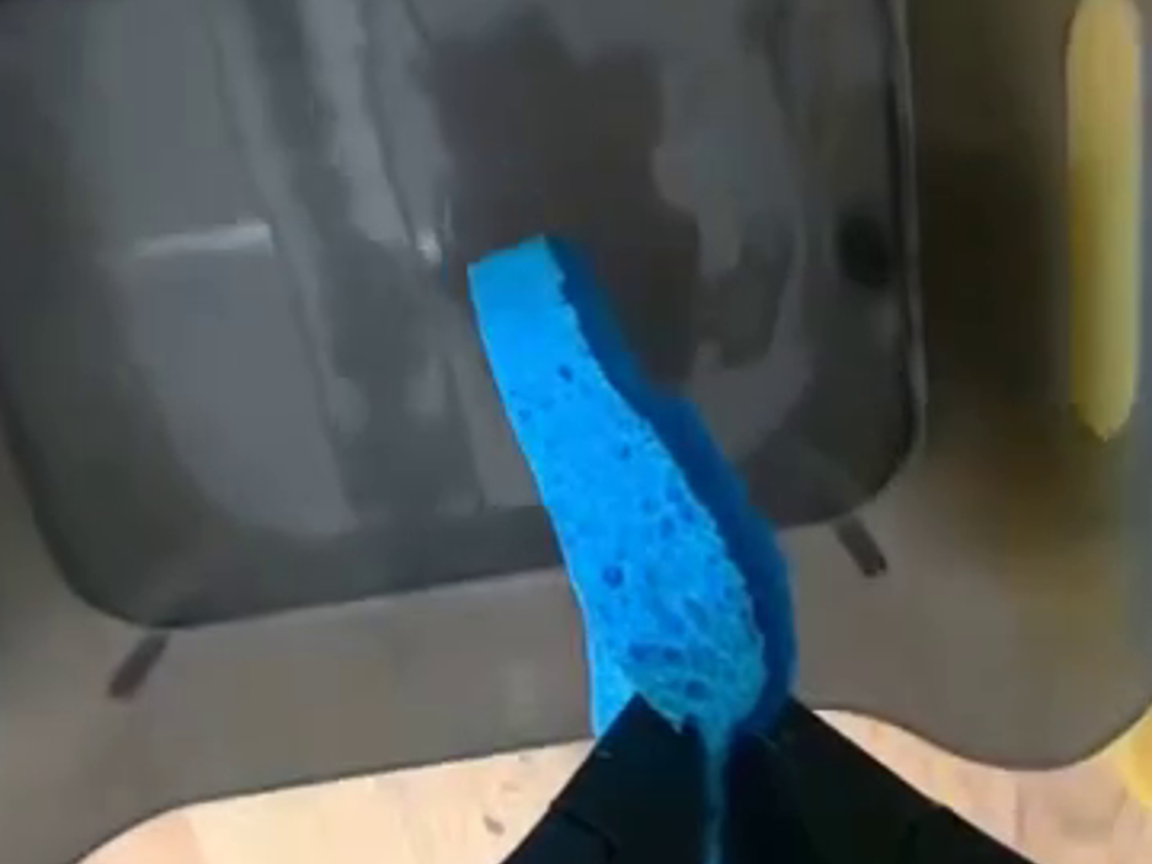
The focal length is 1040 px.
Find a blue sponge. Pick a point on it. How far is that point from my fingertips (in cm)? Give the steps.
Where the fingertips would meet: pixel (699, 711), depth: about 11.0 cm
Blue sponge: pixel (676, 571), depth: about 9.9 cm
Forward = object depth - fingertip depth = 9.9 - 11.0 = -1.1 cm
Right of the fingertips: about -0.3 cm
Down from the fingertips: about -1.5 cm
Distance = sqrt(forward^2 + right^2 + down^2) = sqrt((-1.1)^2 + (-0.3)^2 + (-1.5)^2) = 1.9 cm
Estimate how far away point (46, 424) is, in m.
0.200
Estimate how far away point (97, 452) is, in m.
0.202
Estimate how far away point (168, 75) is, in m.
0.179
